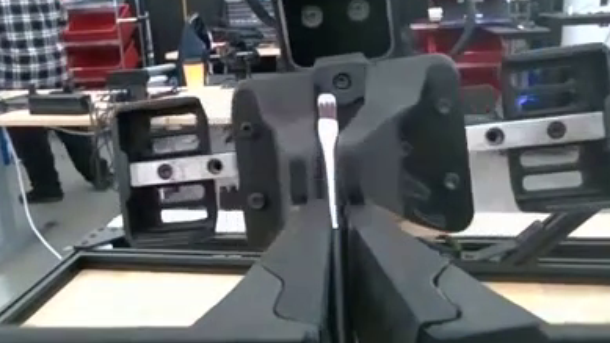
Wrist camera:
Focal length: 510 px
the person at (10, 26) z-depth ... 252.2 centimeters.
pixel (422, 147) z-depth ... 17.2 centimeters.
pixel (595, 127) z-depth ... 17.2 centimeters.
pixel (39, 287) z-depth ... 55.9 centimeters.
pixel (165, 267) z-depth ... 61.1 centimeters.
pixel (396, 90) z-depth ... 17.0 centimeters.
